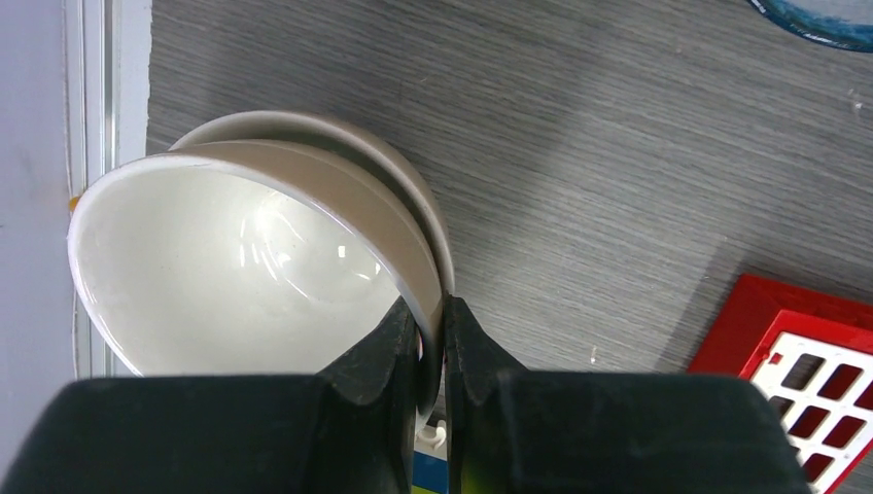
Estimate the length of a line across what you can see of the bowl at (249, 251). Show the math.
Actual size ≈ 10.6 cm
Opposite edges: (69, 231), (442, 300)
Apparent size = √((442 - 69)² + (300 - 231)²) = 379 px
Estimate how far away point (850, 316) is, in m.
0.17
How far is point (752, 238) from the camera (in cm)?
18.8
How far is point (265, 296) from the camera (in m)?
0.17
